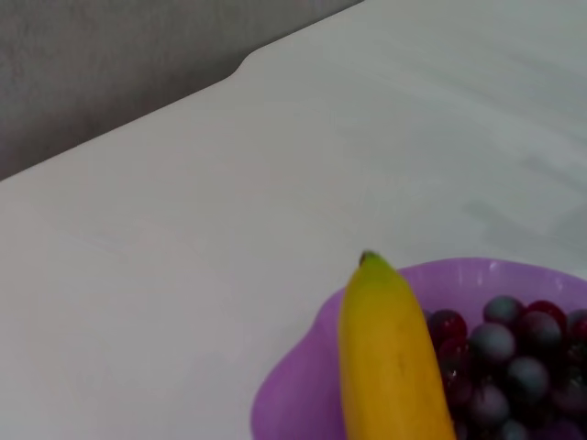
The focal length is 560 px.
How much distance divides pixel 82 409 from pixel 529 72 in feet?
1.402

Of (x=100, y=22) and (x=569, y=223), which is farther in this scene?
(x=100, y=22)

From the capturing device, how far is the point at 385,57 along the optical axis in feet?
1.692

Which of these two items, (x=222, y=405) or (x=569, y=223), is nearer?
(x=222, y=405)

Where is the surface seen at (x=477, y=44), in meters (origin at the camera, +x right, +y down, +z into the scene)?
(0.174, -0.164, 0.517)

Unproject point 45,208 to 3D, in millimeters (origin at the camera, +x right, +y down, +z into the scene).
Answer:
(-180, -10, 419)

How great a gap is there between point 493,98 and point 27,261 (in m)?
0.375

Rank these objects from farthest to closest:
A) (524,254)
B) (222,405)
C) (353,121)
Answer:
1. (353,121)
2. (524,254)
3. (222,405)

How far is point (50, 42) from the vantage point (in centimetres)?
44.9

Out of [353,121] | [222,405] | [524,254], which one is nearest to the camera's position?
[222,405]

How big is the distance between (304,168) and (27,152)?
25.3 centimetres

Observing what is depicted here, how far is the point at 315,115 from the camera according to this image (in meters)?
0.463

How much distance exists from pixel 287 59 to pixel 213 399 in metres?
0.341

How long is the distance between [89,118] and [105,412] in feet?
0.968

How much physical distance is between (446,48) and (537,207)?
208 mm

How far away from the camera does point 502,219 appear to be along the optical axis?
1.210ft

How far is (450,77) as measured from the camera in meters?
0.485

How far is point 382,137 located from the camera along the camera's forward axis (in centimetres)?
43.7

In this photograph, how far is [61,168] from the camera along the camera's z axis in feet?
1.480

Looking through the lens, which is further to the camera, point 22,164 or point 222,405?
point 22,164

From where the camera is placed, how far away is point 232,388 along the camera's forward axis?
0.303 meters

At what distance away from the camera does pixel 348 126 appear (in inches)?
17.73

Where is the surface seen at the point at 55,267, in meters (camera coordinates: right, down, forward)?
(-0.154, 0.030, 0.375)
